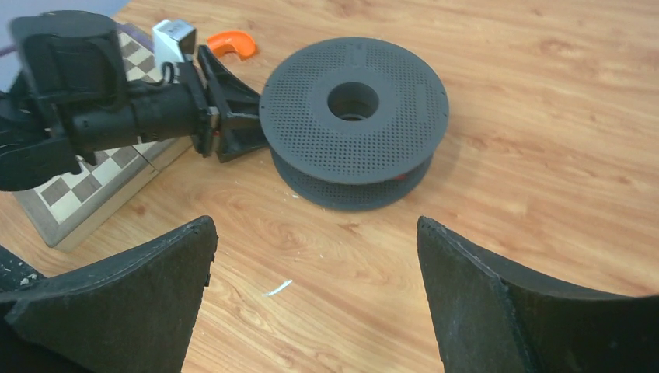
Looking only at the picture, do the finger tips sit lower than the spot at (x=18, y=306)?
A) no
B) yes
A
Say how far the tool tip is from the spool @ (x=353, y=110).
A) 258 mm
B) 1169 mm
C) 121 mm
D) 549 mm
A
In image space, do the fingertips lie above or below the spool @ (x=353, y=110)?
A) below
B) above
A
